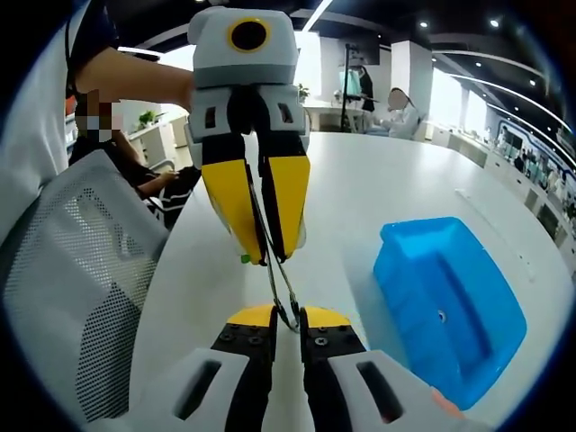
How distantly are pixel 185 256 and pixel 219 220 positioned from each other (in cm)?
7.0

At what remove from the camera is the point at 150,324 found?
0.397 ft

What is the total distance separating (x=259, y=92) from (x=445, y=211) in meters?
0.343

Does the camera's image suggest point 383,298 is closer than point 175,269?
Yes

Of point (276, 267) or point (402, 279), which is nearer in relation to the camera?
point (402, 279)

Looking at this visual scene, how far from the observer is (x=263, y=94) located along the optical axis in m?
0.114

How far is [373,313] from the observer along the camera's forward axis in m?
0.139

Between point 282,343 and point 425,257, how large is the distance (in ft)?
0.584

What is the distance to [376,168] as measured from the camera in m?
0.385

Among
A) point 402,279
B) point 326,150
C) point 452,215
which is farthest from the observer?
point 326,150

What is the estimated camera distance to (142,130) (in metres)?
2.252

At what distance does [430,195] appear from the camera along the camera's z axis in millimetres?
297

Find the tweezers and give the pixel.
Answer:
(274, 278)

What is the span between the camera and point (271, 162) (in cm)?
8.9

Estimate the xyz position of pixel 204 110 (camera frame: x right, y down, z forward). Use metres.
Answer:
(-0.055, -0.072, 0.100)

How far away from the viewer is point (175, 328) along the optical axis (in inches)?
4.85

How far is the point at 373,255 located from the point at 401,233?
48 mm

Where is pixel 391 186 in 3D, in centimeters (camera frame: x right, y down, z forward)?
(19.1, -6.4, 31.9)
